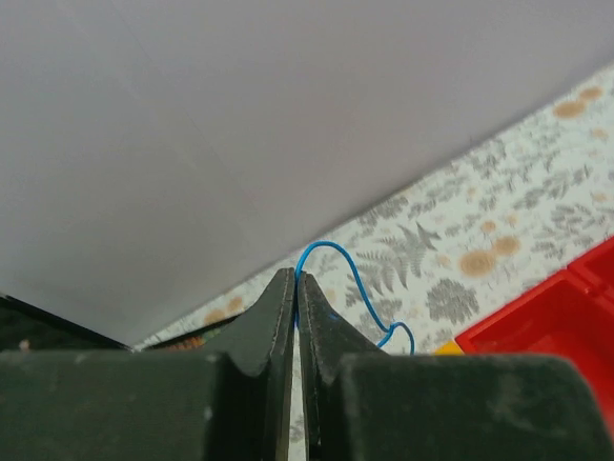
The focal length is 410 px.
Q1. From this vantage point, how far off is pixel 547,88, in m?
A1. 0.615 m.

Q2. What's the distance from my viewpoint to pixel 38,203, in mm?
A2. 483 mm.

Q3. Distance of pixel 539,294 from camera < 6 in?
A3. Nope.

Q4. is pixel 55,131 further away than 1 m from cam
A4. Nope.

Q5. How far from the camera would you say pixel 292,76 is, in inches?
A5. 19.1 in.

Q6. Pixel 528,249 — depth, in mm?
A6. 483 mm.

